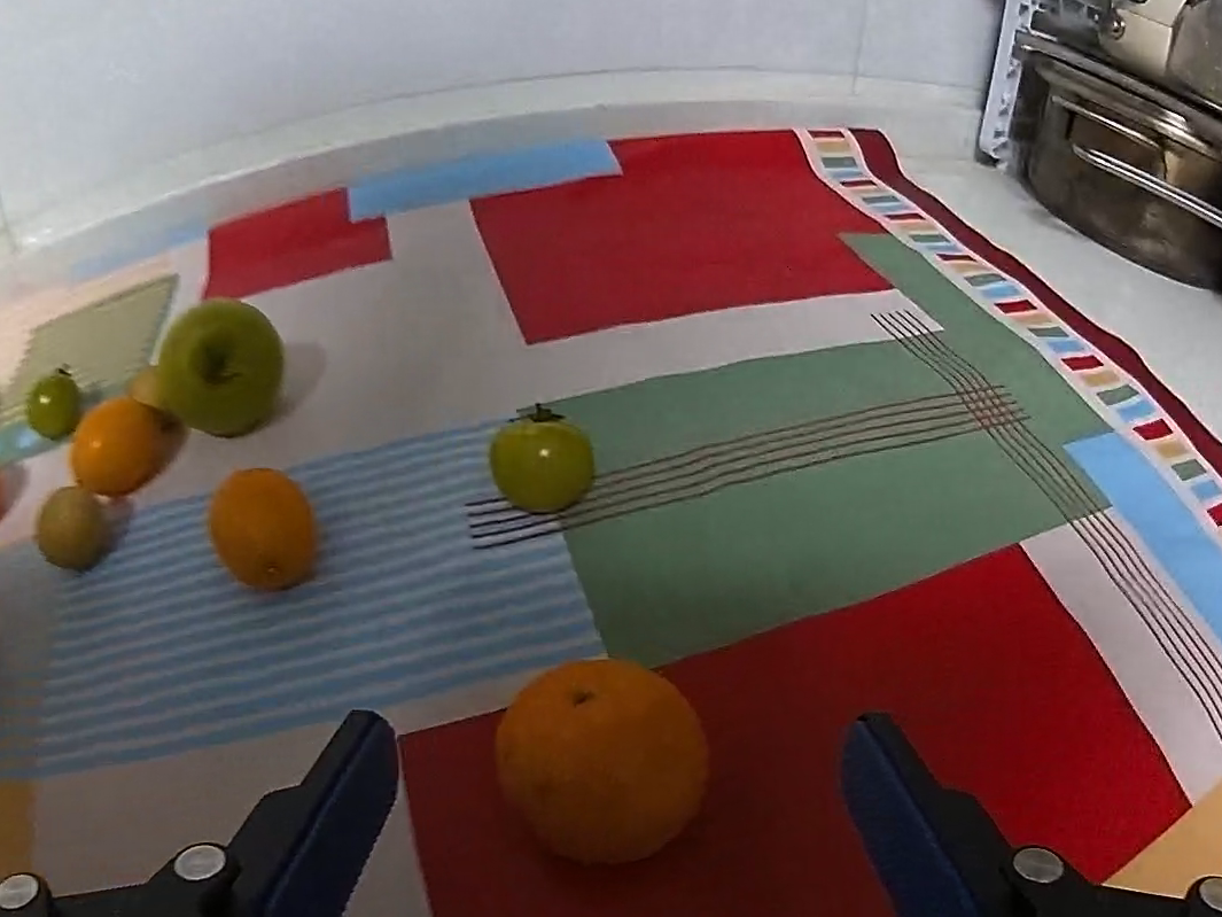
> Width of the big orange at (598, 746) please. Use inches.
about 1.5 in
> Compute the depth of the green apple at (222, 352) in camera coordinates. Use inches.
about 8.1 in
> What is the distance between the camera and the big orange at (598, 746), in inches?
about 4.8 in
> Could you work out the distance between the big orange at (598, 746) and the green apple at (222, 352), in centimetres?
about 18.3 cm
